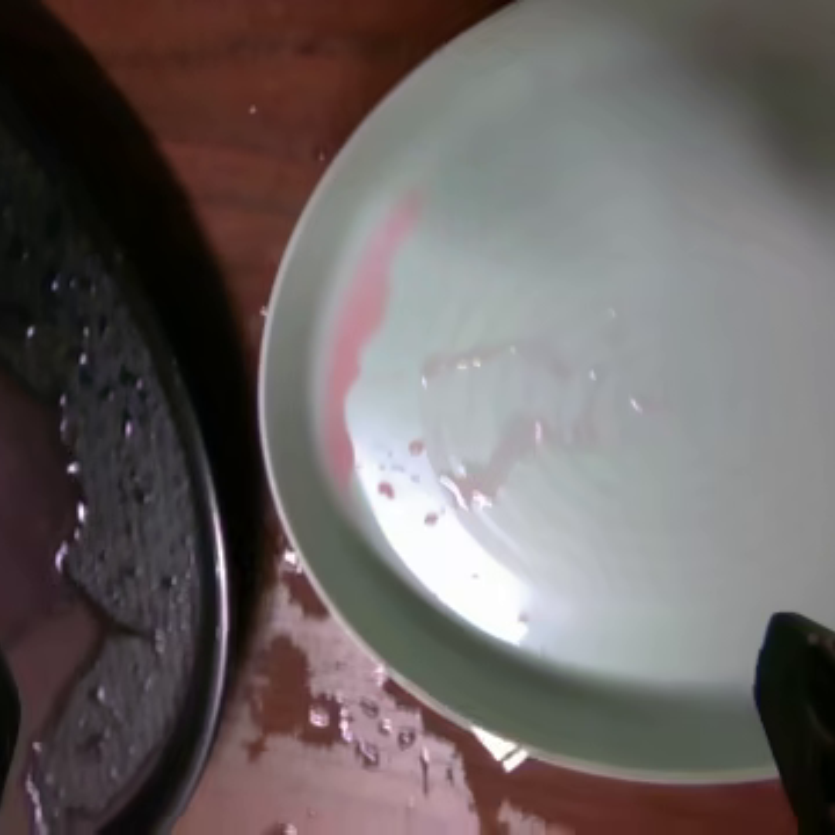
Question: What left-right shift would put the TCP in line with the mint plate located at (720, 349) in inches?
Answer: 3.4 to the right

Question: Would the gripper still be short of the mint plate located at (720, 349) after advancing 7 inches in the direction it points? Return a boolean.
Answer: false

